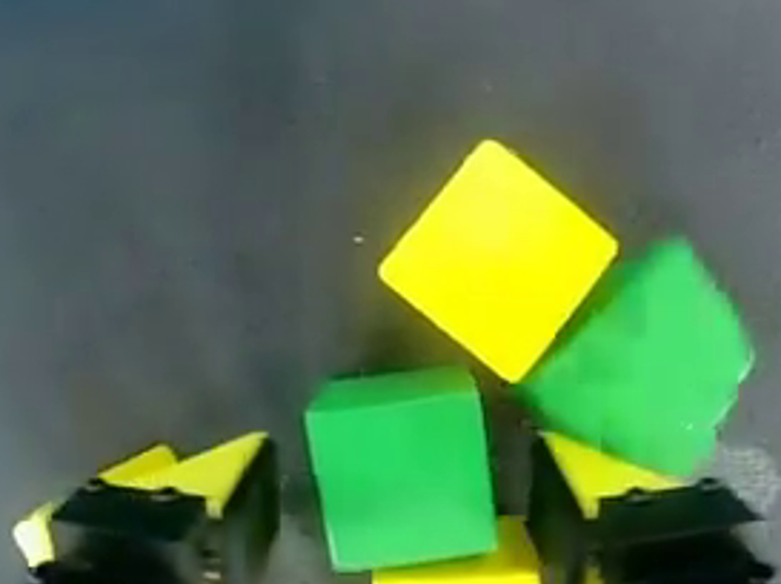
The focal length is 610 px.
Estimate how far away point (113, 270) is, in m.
0.12
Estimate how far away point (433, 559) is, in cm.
9.1
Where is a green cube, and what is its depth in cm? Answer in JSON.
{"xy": [396, 439], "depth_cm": 9.2}
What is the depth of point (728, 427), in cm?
11.9
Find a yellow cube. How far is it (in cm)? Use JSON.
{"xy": [499, 259], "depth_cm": 9.5}
